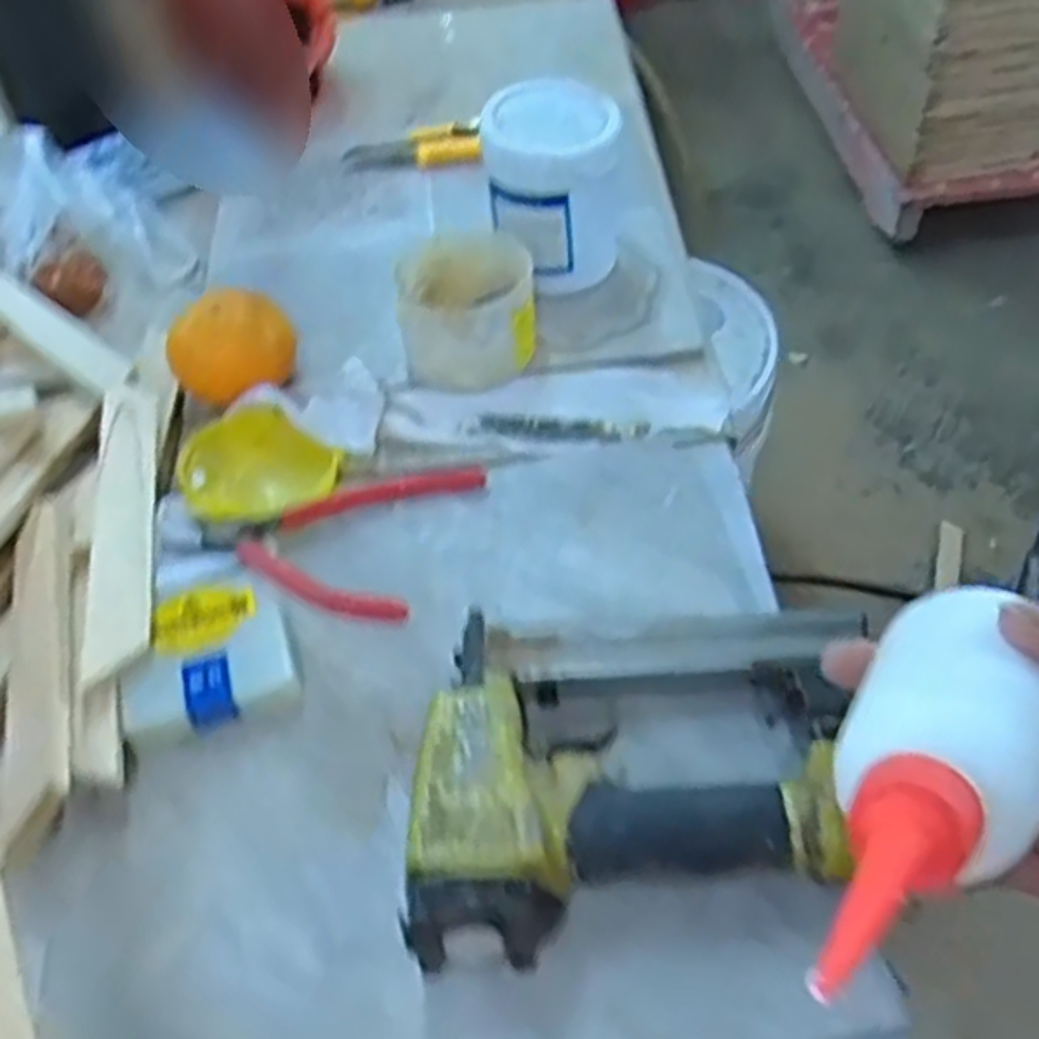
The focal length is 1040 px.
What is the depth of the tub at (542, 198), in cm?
62.0
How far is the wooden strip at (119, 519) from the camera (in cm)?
49.8
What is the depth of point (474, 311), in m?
0.557
